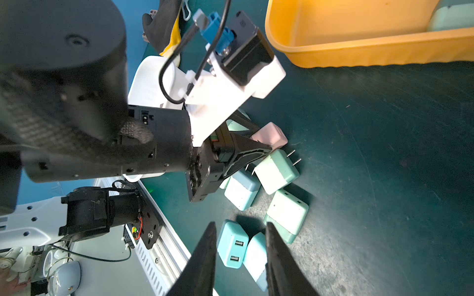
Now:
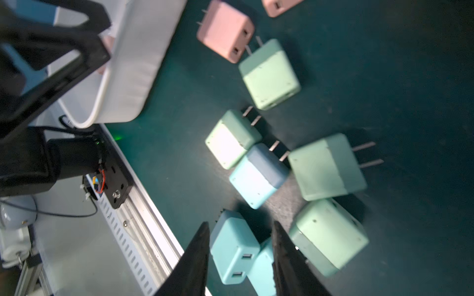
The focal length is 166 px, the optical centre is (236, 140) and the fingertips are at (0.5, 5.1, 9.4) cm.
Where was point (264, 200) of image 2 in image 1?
[246, 202]
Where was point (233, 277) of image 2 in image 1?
[232, 261]
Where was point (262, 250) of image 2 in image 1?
[250, 240]
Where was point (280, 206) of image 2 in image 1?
[261, 209]
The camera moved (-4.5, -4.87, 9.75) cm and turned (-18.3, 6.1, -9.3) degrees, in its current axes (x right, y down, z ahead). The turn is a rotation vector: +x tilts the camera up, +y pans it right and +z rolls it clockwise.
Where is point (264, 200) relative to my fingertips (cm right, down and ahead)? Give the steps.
Same point in image 1: (246, 202)
Lens distortion: small
Without the rotation = (246, 202) rotated by (18.3, -6.1, 9.3) degrees = (223, 146)
Disparity in y = 146 − 200 = -54 px
Pixels from centre = 146 − 140 = 6 px
Depth = (focal length × move down − pixels from centre × move ahead) / disparity = (166 × (-4.87) − 6 × 9.75) / (-54) = (-808.42 − 58.5) / (-54) = -866.92 / (-54) = 16.1 cm
Right of the camera ≈ 2.7 cm
Down from the camera ≈ 5.4 cm
Offset = (right, down, depth) − fingertips = (2.7, 5.4, 16.1) − (0.5, 5.1, 9.4) = (2.2, 0.3, 6.7) cm
If I closed now, would that point be between the fingertips? no
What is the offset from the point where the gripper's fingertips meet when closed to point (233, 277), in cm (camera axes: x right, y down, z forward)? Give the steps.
Same point in image 1: (232, 261)
Lens distortion: small
Without the rotation = (232, 261) rotated by (18.3, -6.1, 9.3) degrees = (203, 191)
Disparity in y = 191 − 277 = -86 px
Pixels from centre = 191 − 140 = 51 px
Depth = (focal length × move down − pixels from centre × move ahead) / disparity = (166 × (-4.87) − 51 × 9.75) / (-86) = (-808.42 − 497.25) / (-86) = -1305.67 / (-86) = 15.2 cm
Right of the camera ≈ -0.2 cm
Down from the camera ≈ 11.7 cm
Offset = (right, down, depth) − fingertips = (-0.2, 11.7, 15.2) − (0.5, 5.1, 9.4) = (-0.7, 6.6, 5.8) cm
If I closed now, would that point be between the fingertips? no
